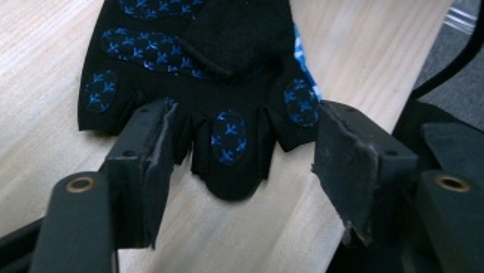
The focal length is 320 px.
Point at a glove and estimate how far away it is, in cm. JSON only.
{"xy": [191, 44], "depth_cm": 12.4}
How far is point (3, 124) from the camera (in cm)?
11.7
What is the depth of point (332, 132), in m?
0.084
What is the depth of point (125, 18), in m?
0.132
